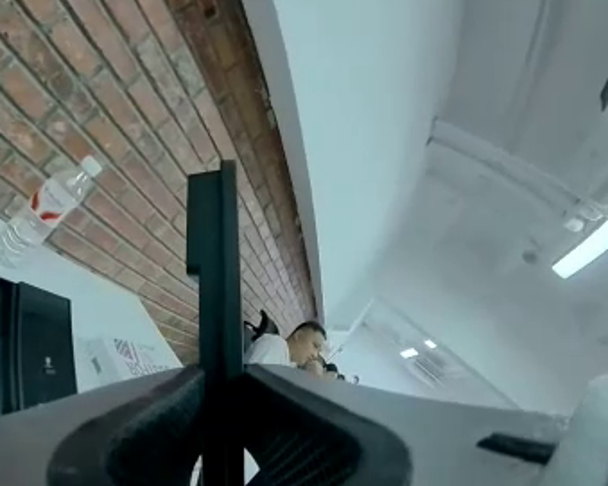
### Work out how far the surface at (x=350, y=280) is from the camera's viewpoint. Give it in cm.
I'd estimate 261.7 cm.

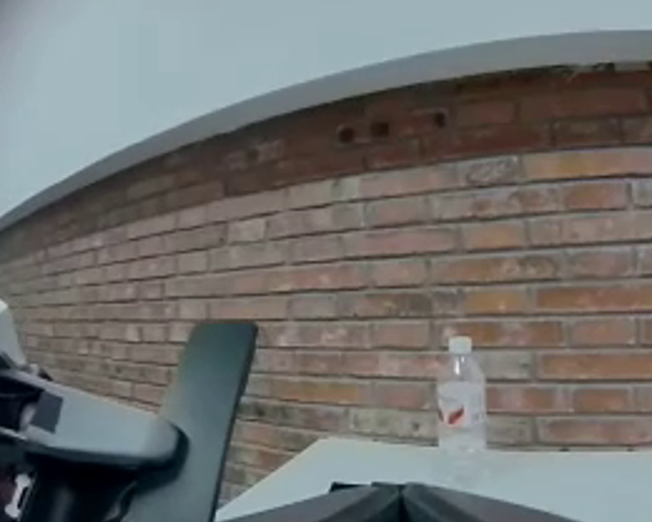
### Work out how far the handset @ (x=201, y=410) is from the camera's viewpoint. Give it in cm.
I'd estimate 21.0 cm.

